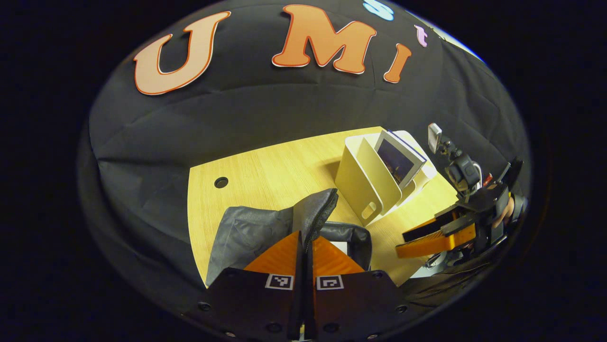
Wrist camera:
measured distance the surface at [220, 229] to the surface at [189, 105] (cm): 44
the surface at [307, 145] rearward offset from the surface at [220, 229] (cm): 35
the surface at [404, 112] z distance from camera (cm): 82
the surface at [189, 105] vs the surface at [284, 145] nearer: surface at [189, 105]
